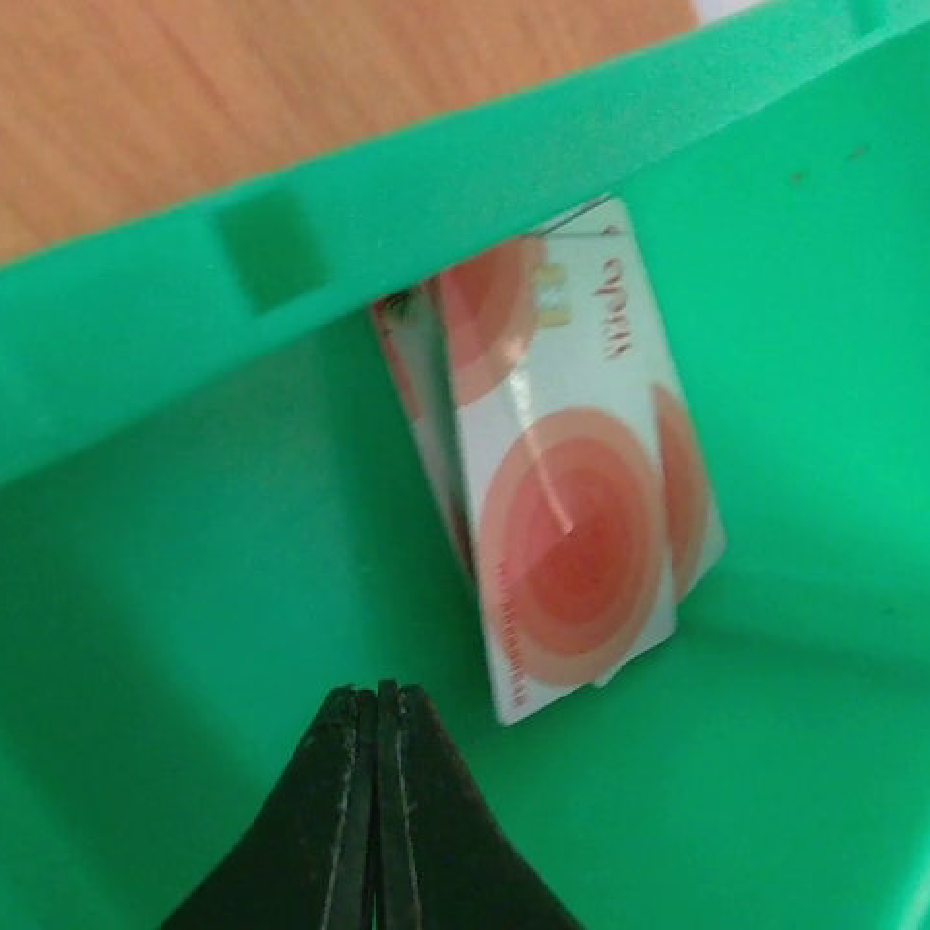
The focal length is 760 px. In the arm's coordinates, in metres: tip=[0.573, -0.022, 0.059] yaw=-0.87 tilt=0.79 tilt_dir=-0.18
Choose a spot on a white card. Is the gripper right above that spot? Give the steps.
White card: at (572, 504)
Going straight down, the gripper lands at: (228, 660)
Offset right in the image ≈ 0.058 m
Offset up in the image ≈ 0.027 m
Image right, in the arm's axes = (cos(yaw), sin(yaw)) = (cos(-0.87), sin(-0.87)) = (0.645, -0.764)
Image up, in the arm's axes = (-sin(yaw), cos(yaw)) = (0.764, 0.645)
Move = offset right × image right + offset up × image up = 0.058 × (0.645, -0.764) + 0.027 × (0.764, 0.645) = (0.058, -0.027) m
Goal = tip + move = (0.573, -0.022) + (0.058, -0.027) = (0.631, -0.049) m
Length of the move = √(0.058² + (-0.027)²) = 0.064 m
Lined up (within 0.02 m)? 0.064 ≥ 0.02, so no
